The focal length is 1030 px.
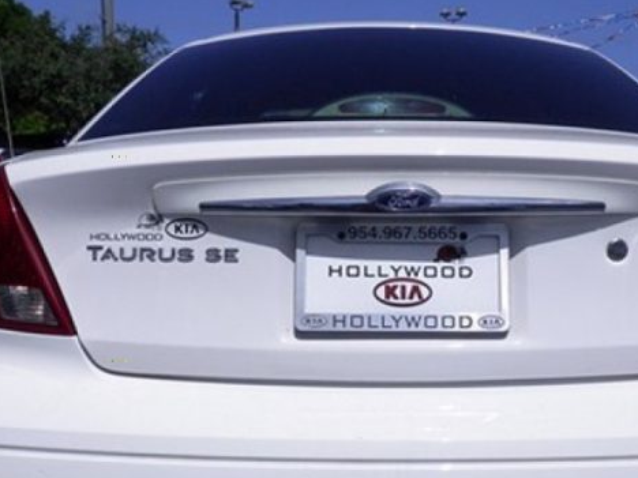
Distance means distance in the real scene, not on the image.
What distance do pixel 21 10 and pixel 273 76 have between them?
184ft

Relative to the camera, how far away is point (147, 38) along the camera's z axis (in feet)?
75.8

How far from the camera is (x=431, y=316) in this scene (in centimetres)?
179

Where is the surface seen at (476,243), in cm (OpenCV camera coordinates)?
(28, 1, 182)

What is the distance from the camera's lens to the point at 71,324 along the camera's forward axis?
1.86m

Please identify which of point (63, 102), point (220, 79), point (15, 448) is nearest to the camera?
point (15, 448)

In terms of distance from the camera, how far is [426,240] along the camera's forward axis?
182cm

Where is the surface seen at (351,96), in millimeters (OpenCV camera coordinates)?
(85, -374, 2728)

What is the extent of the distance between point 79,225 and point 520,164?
79 centimetres

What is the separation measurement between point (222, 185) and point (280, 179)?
101 millimetres

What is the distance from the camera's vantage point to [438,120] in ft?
7.32

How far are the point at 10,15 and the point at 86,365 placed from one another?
5279cm

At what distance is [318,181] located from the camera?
1.81m

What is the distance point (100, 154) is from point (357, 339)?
57 centimetres

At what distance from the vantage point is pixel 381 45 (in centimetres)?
294

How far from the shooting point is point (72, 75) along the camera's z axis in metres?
20.3

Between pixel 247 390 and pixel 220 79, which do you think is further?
pixel 220 79

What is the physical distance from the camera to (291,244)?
72.1 inches

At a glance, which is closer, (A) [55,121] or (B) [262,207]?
(B) [262,207]

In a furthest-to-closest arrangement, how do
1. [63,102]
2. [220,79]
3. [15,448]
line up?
[63,102]
[220,79]
[15,448]

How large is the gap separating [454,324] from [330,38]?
56.0 inches

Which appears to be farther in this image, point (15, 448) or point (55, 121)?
point (55, 121)

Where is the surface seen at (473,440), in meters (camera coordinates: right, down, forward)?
(0.26, 0.34, 1.70)
